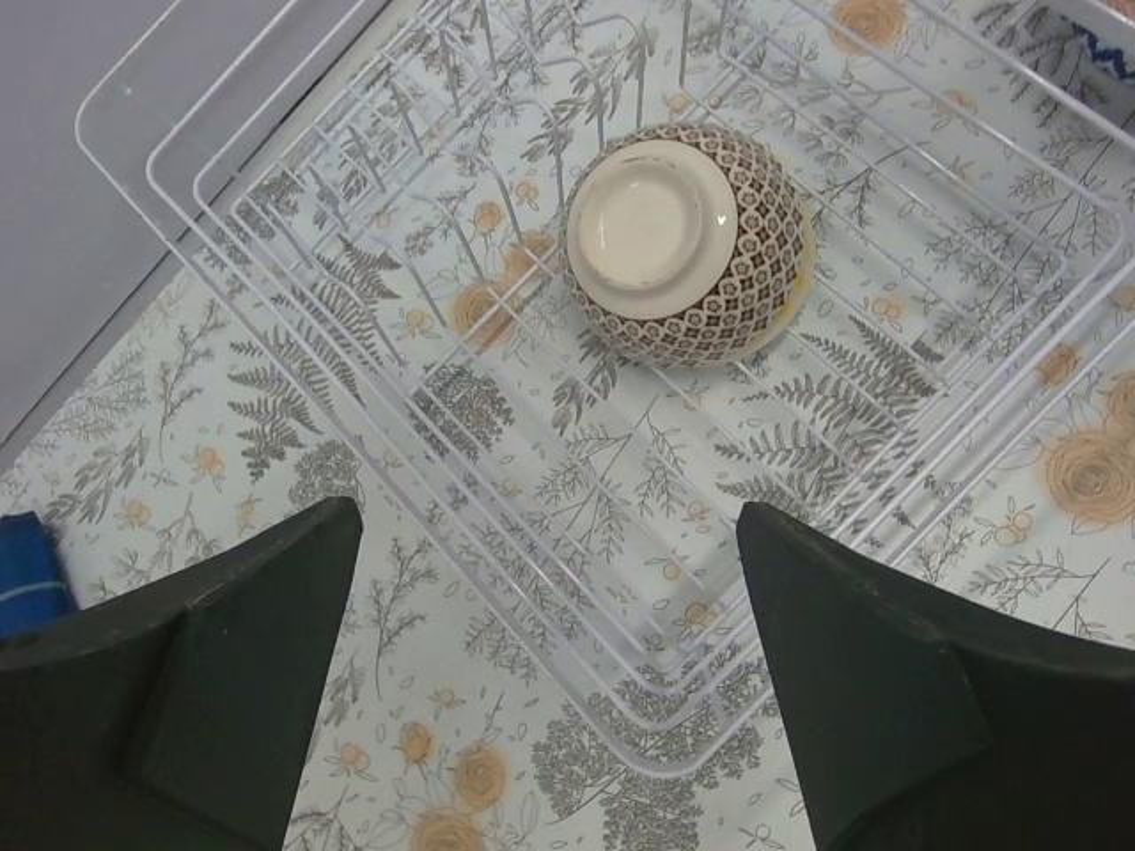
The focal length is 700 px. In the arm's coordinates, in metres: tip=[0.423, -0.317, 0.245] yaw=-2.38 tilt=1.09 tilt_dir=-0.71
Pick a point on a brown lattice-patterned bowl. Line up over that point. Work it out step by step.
Brown lattice-patterned bowl: at (687, 247)
Spot straight below the gripper: (633, 552)
Gap right in the picture ≈ 0.033 m
Gap up in the picture ≈ 0.115 m
Picture right, in the arm's axes = (cos(yaw), sin(yaw)) = (cos(-2.38), sin(-2.38)) = (-0.724, -0.690)
Picture up, in the arm's axes = (-sin(yaw), cos(yaw)) = (0.690, -0.724)
Move = gap right × picture right + gap up × picture up = 0.033 × (-0.724, -0.690) + 0.115 × (0.690, -0.724) = (0.055, -0.106) m
Goal = tip + move = (0.423, -0.317) + (0.055, -0.106) = (0.478, -0.423) m
Distance to move = √(0.055² + (-0.106)²) = 0.119 m
Already lined up (within 0.02 m)? 0.119 ≥ 0.02, so no
